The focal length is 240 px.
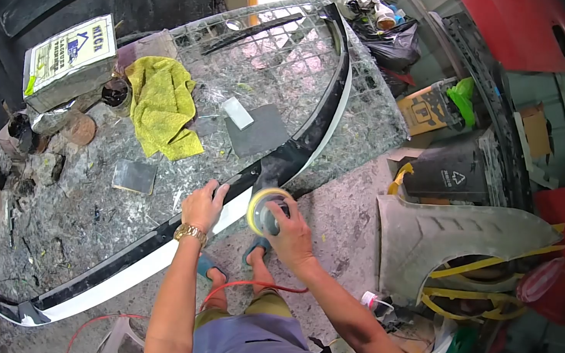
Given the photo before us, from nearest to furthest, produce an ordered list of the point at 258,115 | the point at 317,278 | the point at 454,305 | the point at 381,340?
the point at 381,340, the point at 317,278, the point at 258,115, the point at 454,305

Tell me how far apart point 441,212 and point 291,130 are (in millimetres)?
1257

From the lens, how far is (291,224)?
0.458 metres

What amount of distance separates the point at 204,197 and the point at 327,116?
1.215ft

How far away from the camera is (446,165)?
4.281 ft

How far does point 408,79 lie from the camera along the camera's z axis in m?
1.574

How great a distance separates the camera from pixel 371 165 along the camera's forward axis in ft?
5.602

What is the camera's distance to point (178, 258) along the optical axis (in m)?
0.360

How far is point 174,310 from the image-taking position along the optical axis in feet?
0.887

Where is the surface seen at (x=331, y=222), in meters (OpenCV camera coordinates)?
(0.330, 0.305, 1.545)

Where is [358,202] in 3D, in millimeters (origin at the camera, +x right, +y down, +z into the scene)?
(547, 183, 1640)

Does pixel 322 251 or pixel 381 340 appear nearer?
pixel 381 340

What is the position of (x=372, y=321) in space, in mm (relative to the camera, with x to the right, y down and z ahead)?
(172, 260, 350)

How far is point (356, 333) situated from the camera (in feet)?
1.142

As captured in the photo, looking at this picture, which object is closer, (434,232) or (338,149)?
(338,149)

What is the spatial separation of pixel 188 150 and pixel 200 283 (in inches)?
39.17

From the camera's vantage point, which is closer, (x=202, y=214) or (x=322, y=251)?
(x=202, y=214)

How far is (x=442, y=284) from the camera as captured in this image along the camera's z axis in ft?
4.719

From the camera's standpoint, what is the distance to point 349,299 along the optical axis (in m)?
0.386

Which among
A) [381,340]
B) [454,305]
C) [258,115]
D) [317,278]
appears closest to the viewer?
[381,340]

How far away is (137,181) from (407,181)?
1.869 metres

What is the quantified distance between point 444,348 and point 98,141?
2270 millimetres

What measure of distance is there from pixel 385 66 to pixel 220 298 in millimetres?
1801
